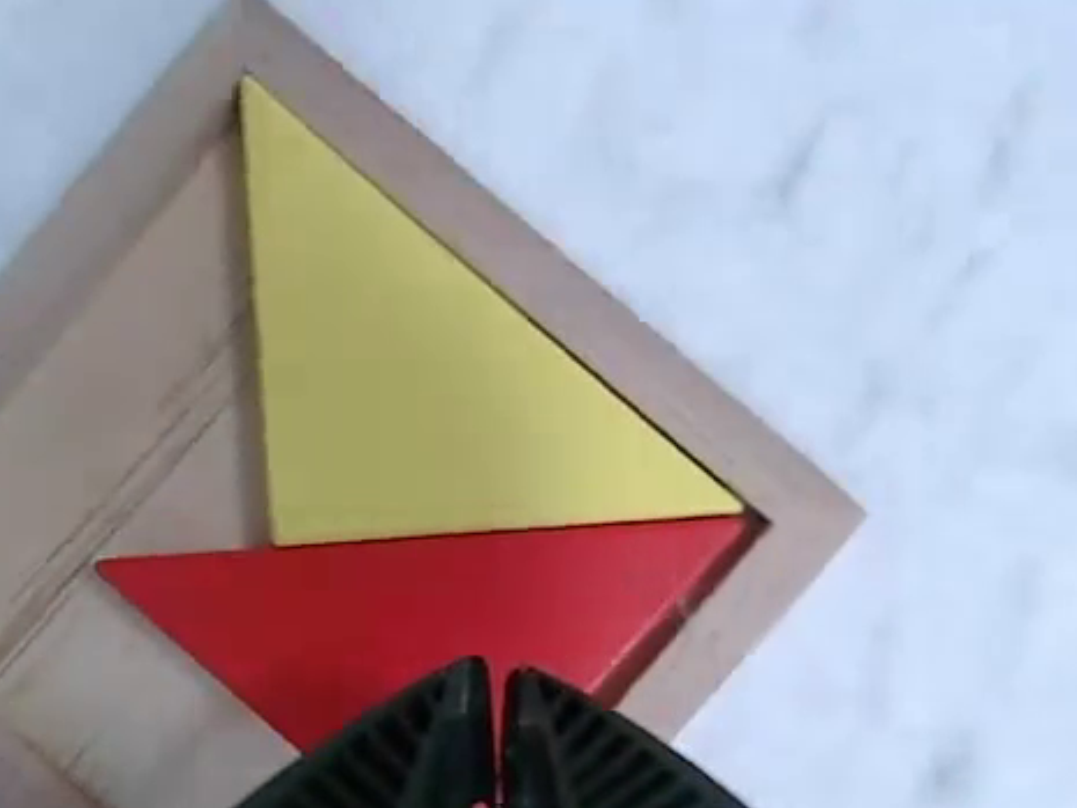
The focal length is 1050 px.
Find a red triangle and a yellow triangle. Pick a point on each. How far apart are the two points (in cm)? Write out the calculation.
Red triangle: pixel (320, 630), depth: about 17.1 cm
Yellow triangle: pixel (422, 406), depth: about 16.9 cm
Offset across the image: about 4.0 cm
Depth offset = 17.1 - 16.9 = 0.2 cm
Total distance = sqrt(offset across the image^2 + depth offset^2) = sqrt(4.0^2 + 0.2^2) = 4.0 cm
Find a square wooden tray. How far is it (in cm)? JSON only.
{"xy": [77, 427], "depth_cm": 17.7}
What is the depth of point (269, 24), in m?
0.177
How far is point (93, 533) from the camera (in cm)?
17.7
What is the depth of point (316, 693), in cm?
17.2
